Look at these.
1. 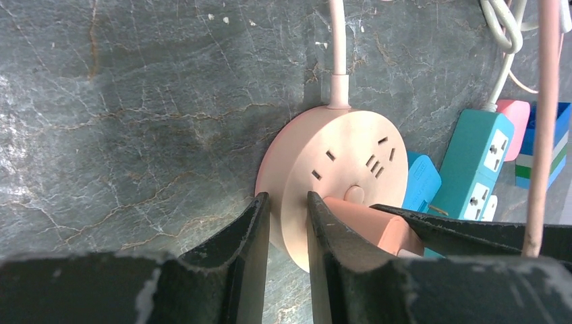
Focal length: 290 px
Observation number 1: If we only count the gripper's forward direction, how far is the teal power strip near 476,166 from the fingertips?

74 mm forward.

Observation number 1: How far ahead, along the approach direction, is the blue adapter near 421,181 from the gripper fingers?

52 mm more.

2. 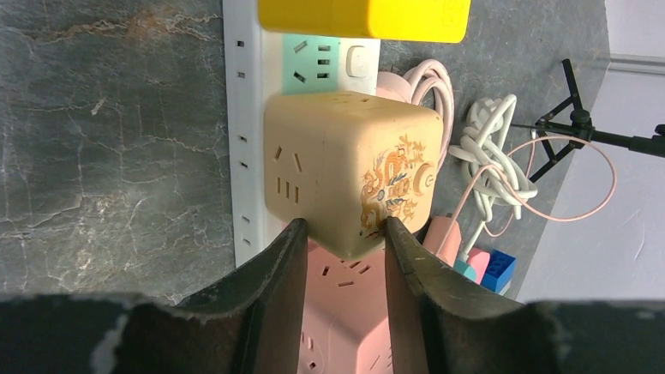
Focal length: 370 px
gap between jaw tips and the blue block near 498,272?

Something like 447 mm.

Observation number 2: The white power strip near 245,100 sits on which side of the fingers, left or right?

Hmm, left.

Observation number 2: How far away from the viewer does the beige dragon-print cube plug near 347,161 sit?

About 126 mm from the camera.

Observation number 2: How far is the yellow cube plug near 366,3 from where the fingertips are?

roughly 82 mm

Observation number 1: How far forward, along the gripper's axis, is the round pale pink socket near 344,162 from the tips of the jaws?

21 mm more.

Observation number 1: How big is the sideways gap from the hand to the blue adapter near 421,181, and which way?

105 mm right, roughly.

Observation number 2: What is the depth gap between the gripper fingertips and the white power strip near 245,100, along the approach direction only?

Estimated 50 mm.

